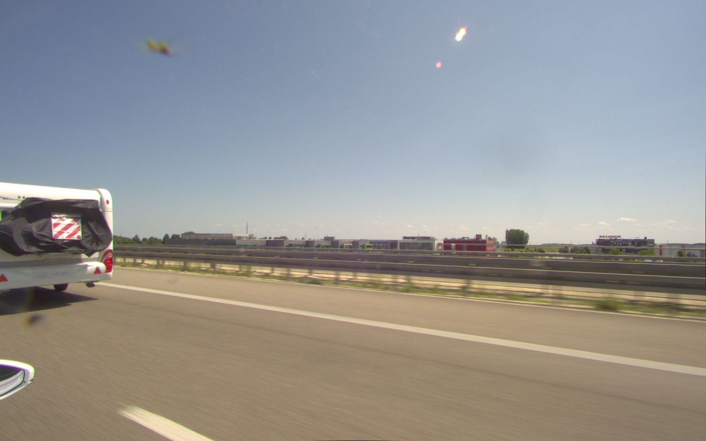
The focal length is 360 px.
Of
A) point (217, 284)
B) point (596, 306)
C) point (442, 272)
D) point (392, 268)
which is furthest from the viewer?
point (217, 284)

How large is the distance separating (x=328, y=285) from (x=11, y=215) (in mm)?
7232

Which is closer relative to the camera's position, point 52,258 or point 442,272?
point 52,258

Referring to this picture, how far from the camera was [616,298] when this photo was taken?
26.6 ft

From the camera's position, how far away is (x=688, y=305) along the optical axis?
840 cm

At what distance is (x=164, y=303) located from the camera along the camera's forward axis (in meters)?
7.85

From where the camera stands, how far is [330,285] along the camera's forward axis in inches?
435

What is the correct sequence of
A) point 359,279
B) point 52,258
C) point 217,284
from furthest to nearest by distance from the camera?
point 359,279
point 217,284
point 52,258

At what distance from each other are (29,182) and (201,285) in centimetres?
500

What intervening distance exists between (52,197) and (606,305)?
10845 millimetres

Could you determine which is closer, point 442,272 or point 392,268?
point 442,272

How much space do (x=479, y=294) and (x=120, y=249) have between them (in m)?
8.25

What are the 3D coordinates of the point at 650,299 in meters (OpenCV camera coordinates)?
(7.34, 1.73, 8.93)

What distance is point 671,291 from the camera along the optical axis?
682 cm

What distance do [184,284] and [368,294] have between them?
5.85 m

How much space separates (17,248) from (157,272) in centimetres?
854

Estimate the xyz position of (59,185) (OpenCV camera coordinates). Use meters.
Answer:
(-5.64, -0.78, 6.94)

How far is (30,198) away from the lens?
21.2ft

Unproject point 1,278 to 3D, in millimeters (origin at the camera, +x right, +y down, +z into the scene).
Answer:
(-5835, 807, 5980)

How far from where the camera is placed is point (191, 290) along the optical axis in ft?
32.1

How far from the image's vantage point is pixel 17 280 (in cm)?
619

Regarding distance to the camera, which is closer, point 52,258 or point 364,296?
point 52,258

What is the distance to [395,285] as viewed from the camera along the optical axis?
37.3 ft
